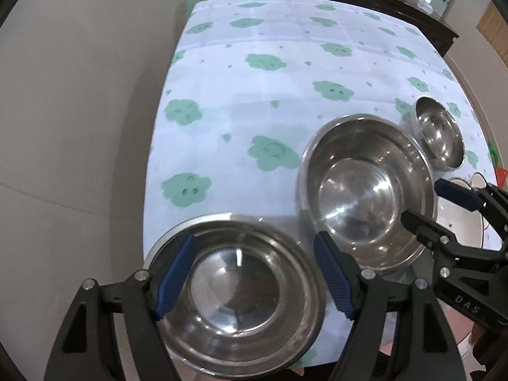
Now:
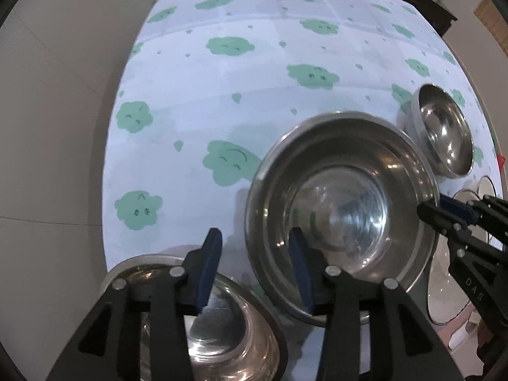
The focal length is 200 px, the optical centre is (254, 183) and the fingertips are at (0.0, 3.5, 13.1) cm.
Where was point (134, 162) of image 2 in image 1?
[184, 149]
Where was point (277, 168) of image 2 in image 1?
[313, 158]
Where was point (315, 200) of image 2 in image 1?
[340, 185]
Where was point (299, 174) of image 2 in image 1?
[326, 163]
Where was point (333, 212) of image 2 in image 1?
[354, 195]
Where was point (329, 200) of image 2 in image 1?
[350, 185]
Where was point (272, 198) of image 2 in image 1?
[310, 182]
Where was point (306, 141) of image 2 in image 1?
[333, 135]
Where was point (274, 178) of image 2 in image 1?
[311, 166]
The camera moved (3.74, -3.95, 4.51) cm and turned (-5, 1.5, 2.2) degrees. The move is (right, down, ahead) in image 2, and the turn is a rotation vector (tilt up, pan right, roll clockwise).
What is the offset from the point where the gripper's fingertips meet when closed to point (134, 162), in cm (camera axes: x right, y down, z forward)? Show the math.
Same point in image 1: (184, 149)
Lens distortion: too large to triangulate
Depth ≈ 20.3 cm
Right of the camera ≈ -14.1 cm
Down from the camera ≈ -2.4 cm
From the fingertips = (right, down, depth) − fingertips = (-14.1, -2.4, 20.3) − (0.0, 3.5, 13.1) = (-14.1, -5.9, 7.2) cm
Would the fingertips close on that exact spot? no
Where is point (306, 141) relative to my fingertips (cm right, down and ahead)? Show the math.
Same point in image 1: (333, 135)
Lens distortion: too large to triangulate
Depth ≈ 15.4 cm
Right of the camera ≈ 4.2 cm
Down from the camera ≈ -3.4 cm
From the fingertips = (right, down, depth) − fingertips = (4.2, -3.4, 15.4) − (0.0, 3.5, 13.1) = (4.2, -6.9, 2.3) cm
Would the fingertips close on that exact spot? no
